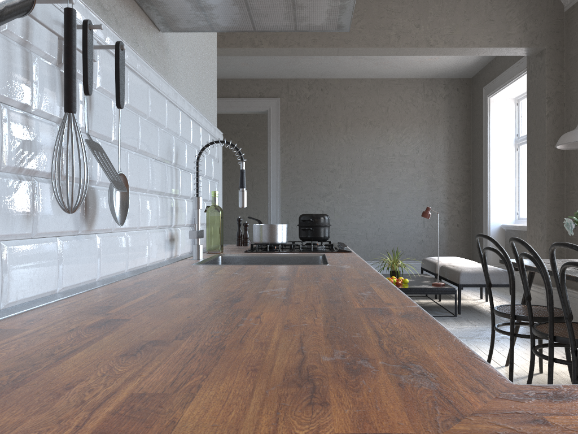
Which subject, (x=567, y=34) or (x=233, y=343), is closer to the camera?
(x=233, y=343)

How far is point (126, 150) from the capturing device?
1442mm

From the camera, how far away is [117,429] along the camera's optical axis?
0.38 metres

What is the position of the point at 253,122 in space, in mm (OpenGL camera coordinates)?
(-1205, 2003, -10589)

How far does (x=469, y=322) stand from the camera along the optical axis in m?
4.80

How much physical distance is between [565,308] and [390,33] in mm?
3810

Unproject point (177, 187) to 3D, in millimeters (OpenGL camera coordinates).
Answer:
(-524, 117, -1967)

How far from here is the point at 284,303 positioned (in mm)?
945

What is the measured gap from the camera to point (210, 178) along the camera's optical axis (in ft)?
8.64

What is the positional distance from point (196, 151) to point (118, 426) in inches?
78.9

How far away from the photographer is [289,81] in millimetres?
8241

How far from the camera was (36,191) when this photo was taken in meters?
0.97

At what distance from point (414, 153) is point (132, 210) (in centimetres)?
719

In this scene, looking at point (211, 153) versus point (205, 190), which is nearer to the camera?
point (205, 190)

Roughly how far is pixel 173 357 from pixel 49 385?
0.13m

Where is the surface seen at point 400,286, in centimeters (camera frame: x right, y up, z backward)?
(94, -72, -524)

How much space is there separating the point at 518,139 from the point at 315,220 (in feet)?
18.4

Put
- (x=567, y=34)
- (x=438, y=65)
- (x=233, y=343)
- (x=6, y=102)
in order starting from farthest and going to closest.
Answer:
(x=438, y=65), (x=567, y=34), (x=6, y=102), (x=233, y=343)

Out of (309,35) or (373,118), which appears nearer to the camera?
(309,35)

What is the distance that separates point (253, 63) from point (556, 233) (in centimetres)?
477

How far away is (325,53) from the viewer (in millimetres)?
5383

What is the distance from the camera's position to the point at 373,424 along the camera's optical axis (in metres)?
0.39

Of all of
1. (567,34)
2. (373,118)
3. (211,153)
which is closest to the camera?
(211,153)
